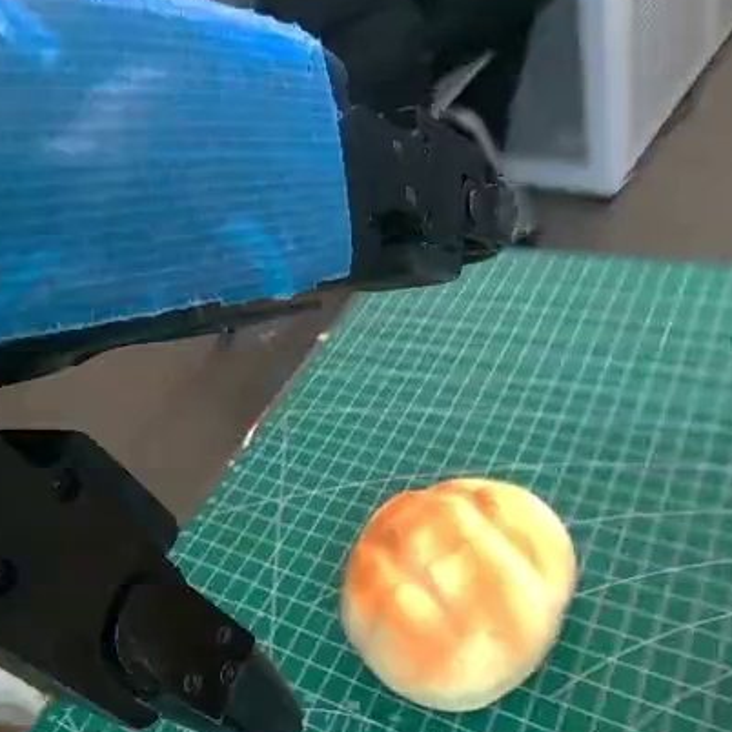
(1) Set the gripper width for the bun: how wide is it?
Solution: About 6.8 centimeters.
(2) What distance separates the bun from the camera?
Solution: About 21.0 centimeters.
